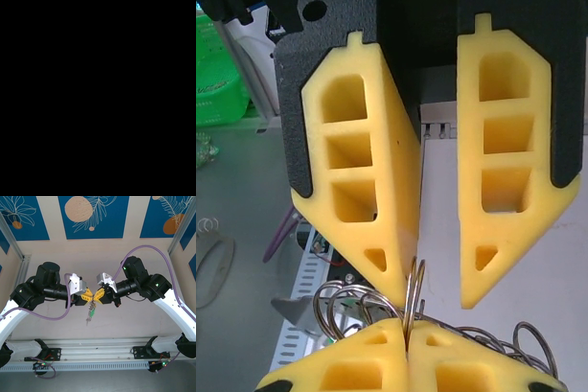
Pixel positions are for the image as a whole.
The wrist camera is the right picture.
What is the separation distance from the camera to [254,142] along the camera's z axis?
0.766 metres

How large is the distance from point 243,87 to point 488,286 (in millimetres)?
809

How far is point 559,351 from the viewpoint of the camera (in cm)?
43.3

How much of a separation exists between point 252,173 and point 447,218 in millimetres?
376

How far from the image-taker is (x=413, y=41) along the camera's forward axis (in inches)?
4.40

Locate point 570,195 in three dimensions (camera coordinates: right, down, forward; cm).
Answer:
(3.8, 0.0, 7.8)

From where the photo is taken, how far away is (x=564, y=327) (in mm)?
450

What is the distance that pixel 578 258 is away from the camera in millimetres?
506

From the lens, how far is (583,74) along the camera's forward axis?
75mm

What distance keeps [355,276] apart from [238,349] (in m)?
0.178

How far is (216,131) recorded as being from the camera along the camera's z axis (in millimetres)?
807

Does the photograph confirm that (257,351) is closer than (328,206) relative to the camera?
No

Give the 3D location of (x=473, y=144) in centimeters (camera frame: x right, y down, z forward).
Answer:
(1.7, -1.1, 8.0)

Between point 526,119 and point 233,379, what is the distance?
0.513 meters

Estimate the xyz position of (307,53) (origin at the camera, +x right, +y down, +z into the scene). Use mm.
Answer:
(-19, -33, 87)

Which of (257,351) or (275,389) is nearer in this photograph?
(275,389)

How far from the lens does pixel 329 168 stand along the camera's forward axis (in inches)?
3.50

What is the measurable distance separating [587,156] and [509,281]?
27.7 cm

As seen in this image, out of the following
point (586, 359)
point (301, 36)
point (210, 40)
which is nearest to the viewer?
point (301, 36)

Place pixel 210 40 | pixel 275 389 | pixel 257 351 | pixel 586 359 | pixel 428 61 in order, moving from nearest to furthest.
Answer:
pixel 275 389 < pixel 428 61 < pixel 586 359 < pixel 257 351 < pixel 210 40

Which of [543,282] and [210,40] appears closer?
[543,282]

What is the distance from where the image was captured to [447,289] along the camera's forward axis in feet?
1.657

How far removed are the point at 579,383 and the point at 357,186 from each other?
1.446ft
